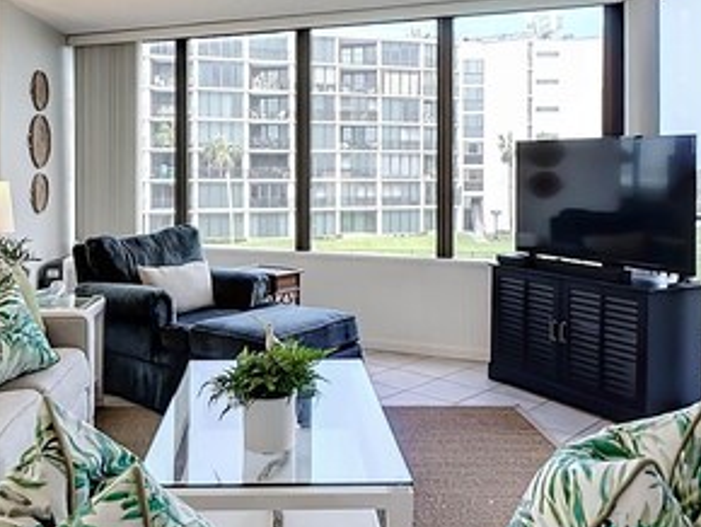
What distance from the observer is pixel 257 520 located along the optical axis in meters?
2.58

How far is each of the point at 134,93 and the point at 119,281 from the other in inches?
85.9

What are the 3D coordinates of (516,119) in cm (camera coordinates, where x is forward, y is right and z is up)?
(537, 115, 103)

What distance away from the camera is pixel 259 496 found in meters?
2.24

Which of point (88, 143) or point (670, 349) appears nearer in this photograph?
point (670, 349)

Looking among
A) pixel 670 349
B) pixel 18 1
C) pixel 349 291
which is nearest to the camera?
pixel 670 349

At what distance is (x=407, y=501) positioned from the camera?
2.26 metres

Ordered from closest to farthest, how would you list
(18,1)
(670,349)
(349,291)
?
1. (670,349)
2. (18,1)
3. (349,291)

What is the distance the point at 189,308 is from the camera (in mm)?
4583

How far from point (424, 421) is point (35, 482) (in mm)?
3254

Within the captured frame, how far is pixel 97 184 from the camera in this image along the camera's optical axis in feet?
20.2

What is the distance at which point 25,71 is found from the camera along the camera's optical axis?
529 cm

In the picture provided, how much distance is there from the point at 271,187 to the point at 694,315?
124 inches

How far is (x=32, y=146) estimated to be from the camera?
5451mm

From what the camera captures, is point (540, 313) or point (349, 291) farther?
point (349, 291)

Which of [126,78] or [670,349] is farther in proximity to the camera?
[126,78]

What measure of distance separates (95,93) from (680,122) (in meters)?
4.36

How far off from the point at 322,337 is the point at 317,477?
74.8 inches

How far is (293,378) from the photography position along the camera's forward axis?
249 cm

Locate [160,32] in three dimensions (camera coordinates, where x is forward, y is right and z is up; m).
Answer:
(5.83, -1.51, 1.84)

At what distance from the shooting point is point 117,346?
4.24m

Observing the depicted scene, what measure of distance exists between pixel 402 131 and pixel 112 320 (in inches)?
102

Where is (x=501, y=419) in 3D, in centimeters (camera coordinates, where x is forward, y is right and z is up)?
(420, 78, -79)
